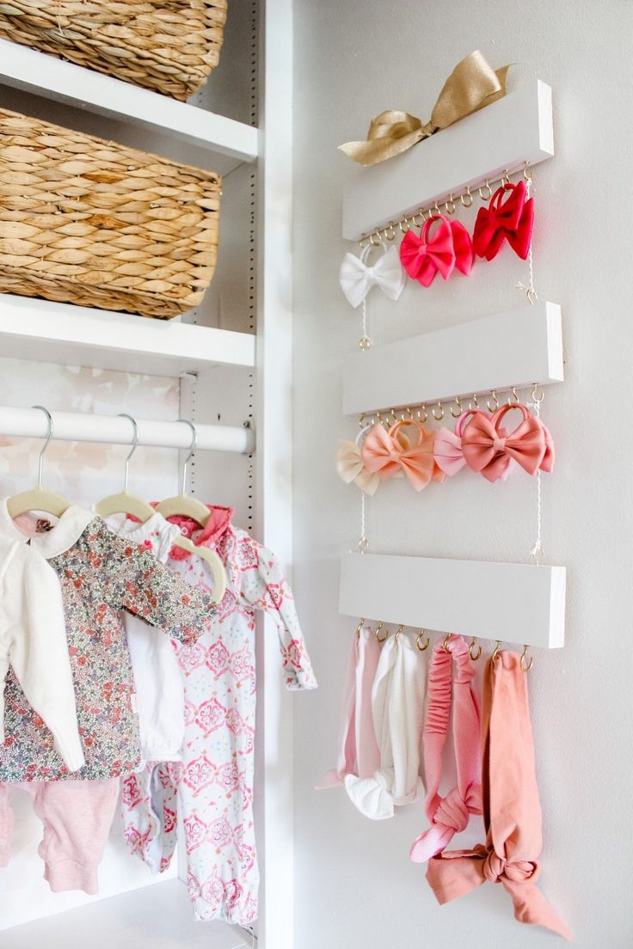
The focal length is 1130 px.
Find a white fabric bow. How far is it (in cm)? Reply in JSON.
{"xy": [394, 731], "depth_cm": 114.1}
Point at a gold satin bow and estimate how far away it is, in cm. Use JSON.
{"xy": [445, 112], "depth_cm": 112.9}
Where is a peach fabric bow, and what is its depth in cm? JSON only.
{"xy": [503, 805], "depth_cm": 101.5}
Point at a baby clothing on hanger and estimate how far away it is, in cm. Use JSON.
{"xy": [218, 728], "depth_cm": 125.1}
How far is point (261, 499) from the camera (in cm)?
134.7
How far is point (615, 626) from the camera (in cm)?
98.9
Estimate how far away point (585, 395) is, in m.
1.02
